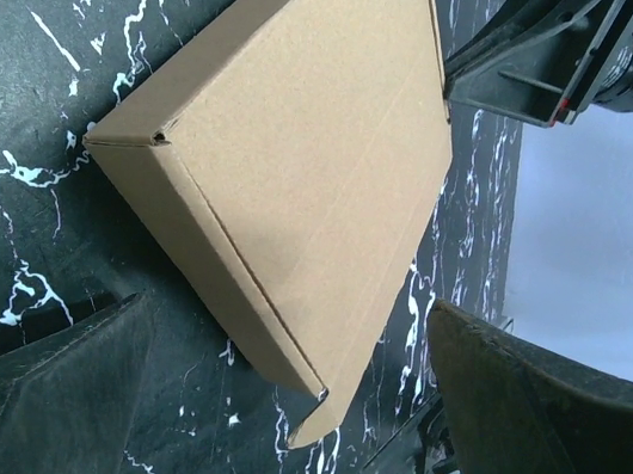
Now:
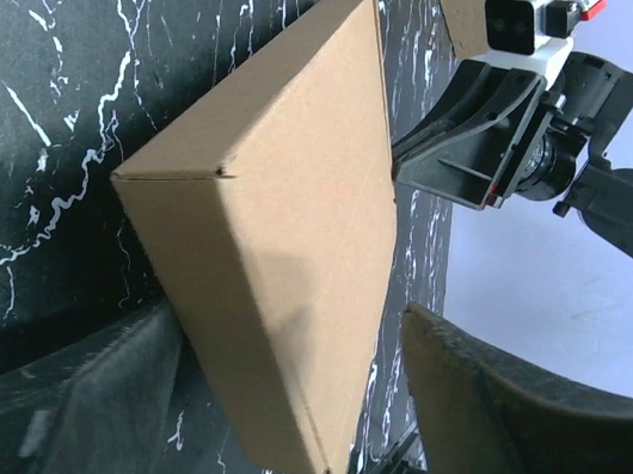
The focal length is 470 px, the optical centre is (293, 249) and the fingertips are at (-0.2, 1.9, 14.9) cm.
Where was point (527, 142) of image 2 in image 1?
[610, 45]
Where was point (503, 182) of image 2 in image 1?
[578, 93]
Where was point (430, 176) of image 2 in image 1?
[489, 91]
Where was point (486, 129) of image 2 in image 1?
[559, 33]
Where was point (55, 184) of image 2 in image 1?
[88, 109]
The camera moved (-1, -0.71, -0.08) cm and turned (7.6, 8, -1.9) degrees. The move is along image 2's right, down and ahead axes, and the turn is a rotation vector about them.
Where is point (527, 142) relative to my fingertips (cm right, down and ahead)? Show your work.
Match in image 1: (610, 45)
Lens distortion: small, but the parallax is too slight for a reliable depth
Depth by eye ≈ 33.2 cm
Right of the camera ≈ 16.7 cm
Down from the camera ≈ -7.6 cm
Offset = (right, down, depth) − fingertips = (16.7, -7.6, 33.2) − (-0.2, 1.9, 14.9) = (16.9, -9.5, 18.3) cm
If I closed now, would that point be between the fingertips? no
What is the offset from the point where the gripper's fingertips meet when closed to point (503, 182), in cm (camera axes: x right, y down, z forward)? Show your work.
Match in image 1: (578, 93)
Lens distortion: small, but the parallax is too slight for a reliable depth
Depth by eye ≈ 34.2 cm
Right of the camera = (x − centre x) × depth ÷ focal length = (503 − 293) × 34.2 ÷ 470 = 15.3 cm
Down from the camera = (y − centre y) × depth ÷ focal length = (182 − 249) × 34.2 ÷ 470 = -4.9 cm
Offset = (right, down, depth) − fingertips = (15.3, -4.9, 34.2) − (-0.2, 1.9, 14.9) = (15.5, -6.8, 19.3) cm
If I closed now, would that point be between the fingertips? no
